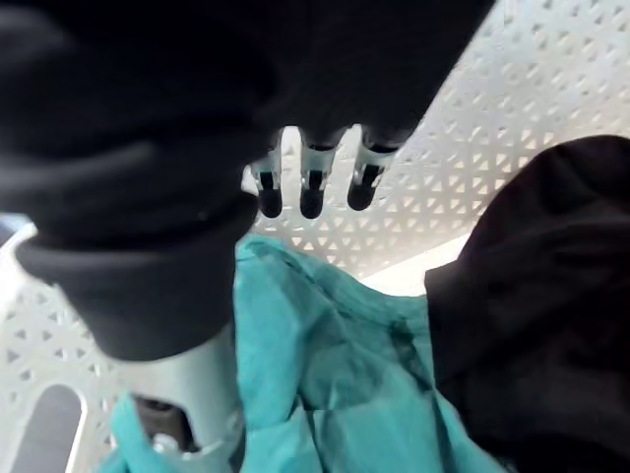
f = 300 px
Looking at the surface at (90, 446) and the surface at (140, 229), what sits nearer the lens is the surface at (140, 229).
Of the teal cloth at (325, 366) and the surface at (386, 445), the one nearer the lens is the surface at (386, 445).
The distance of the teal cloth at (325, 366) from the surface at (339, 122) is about 11.5 cm.
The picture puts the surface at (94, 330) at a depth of 5.7 cm.
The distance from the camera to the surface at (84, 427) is 13.5 cm.
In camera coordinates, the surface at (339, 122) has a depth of 7.0 cm.
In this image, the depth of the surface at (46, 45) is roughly 3.3 cm.
